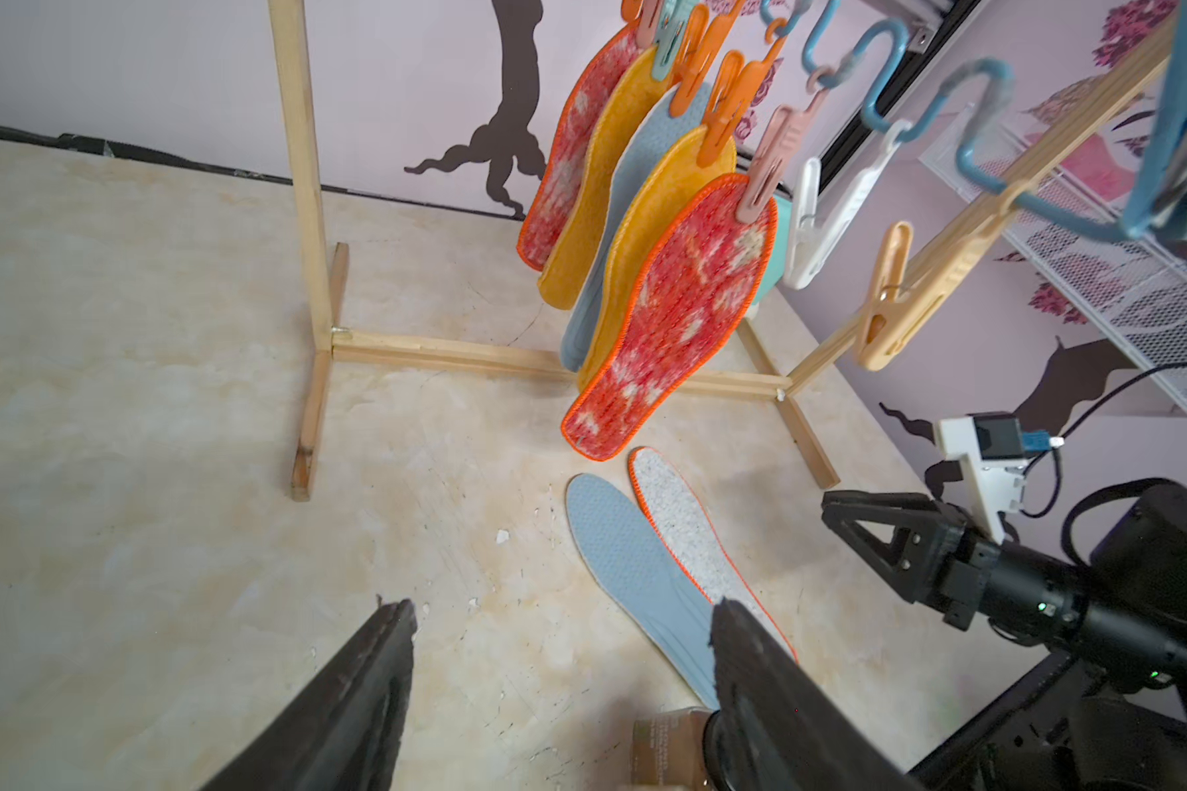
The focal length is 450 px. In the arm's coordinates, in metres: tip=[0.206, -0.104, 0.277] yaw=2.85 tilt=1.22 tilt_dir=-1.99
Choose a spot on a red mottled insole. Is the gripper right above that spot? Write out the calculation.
Red mottled insole: at (706, 262)
Spot straight below the gripper: (413, 743)
Gap right in the picture ≈ 0.110 m
Gap up in the picture ≈ 0.210 m
Picture right, in the arm's axes = (cos(yaw), sin(yaw)) = (cos(2.85), sin(2.85)) = (-0.958, 0.287)
Picture up, in the arm's axes = (-sin(yaw), cos(yaw)) = (-0.287, -0.958)
Move = gap right * picture right + gap up * picture up = 0.110 * (-0.958, 0.287) + 0.210 * (-0.287, -0.958) = (-0.166, -0.170) m
Goal = tip + move = (0.206, -0.104) + (-0.166, -0.170) = (0.040, -0.274) m
Length of the move = sqrt((-0.166)^2 + (-0.170)^2) = 0.238 m
Lined up (within 0.02 m)? 0.238 >= 0.02, so no
